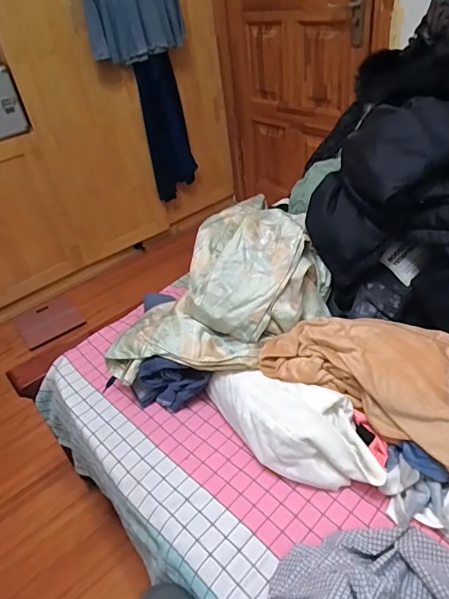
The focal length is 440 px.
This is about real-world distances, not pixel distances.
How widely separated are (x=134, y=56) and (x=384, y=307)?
5.341 feet

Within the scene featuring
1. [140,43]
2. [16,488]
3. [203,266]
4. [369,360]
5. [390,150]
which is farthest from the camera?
[140,43]

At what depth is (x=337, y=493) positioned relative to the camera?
71.0cm

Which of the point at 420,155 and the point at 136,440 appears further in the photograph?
the point at 136,440

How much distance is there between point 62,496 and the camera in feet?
4.298

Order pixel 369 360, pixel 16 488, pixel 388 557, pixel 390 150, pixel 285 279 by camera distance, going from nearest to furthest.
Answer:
1. pixel 388 557
2. pixel 369 360
3. pixel 390 150
4. pixel 285 279
5. pixel 16 488

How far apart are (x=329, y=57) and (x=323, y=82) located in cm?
10.7

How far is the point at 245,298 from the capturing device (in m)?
0.870

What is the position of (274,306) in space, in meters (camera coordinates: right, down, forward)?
(0.097, 0.014, 0.853)

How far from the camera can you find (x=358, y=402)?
2.376 feet

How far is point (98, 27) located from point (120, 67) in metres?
0.177

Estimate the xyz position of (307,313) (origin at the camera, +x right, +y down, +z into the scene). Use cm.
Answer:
(16.6, 2.8, 87.5)

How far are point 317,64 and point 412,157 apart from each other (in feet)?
4.363

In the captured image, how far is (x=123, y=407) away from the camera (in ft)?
2.914

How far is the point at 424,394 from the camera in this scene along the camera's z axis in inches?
25.64

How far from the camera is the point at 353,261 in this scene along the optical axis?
0.858 metres

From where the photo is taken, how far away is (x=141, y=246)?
2.441 meters

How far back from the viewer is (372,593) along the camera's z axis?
0.488 metres

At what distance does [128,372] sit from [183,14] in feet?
6.050

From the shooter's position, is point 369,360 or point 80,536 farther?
point 80,536

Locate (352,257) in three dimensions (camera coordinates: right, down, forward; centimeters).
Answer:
(24.9, -8.1, 85.3)

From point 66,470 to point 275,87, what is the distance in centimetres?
184.7

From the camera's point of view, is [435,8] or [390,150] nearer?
[390,150]
